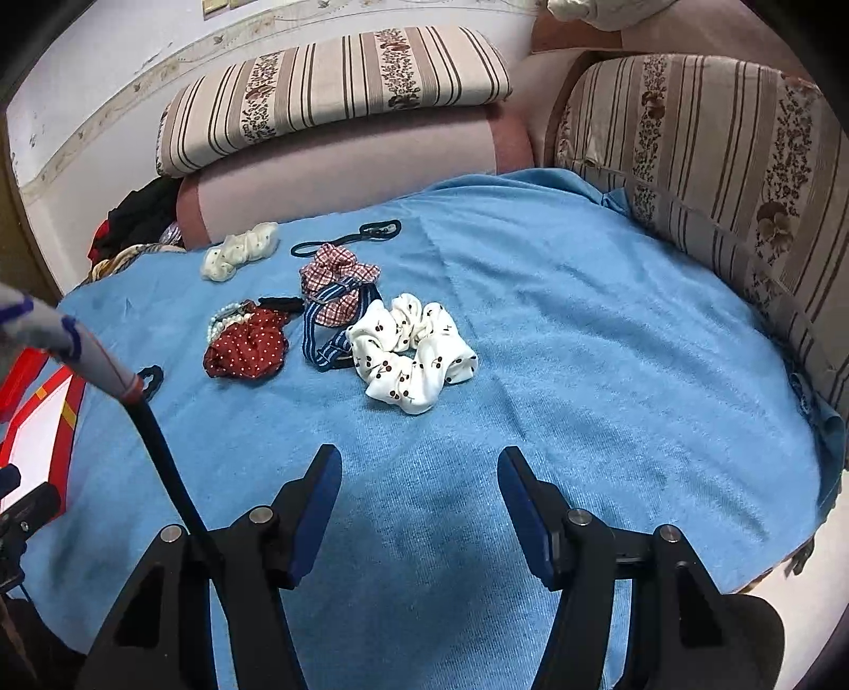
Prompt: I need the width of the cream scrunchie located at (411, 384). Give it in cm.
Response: 7.6 centimeters

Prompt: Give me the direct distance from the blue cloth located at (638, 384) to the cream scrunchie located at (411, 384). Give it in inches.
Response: 6.3 inches

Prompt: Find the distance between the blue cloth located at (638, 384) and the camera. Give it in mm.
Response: 195 millimeters

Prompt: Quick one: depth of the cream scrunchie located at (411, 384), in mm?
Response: 199 millimeters

